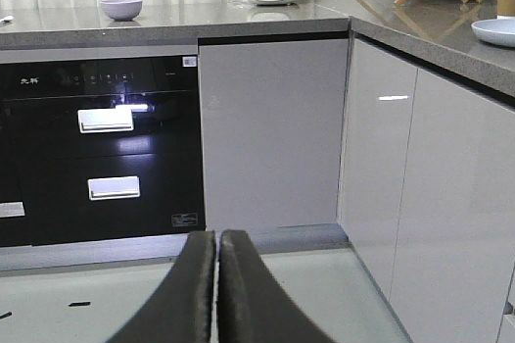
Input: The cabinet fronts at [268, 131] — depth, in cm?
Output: 156.7 cm.
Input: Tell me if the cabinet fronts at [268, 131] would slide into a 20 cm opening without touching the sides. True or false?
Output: False.
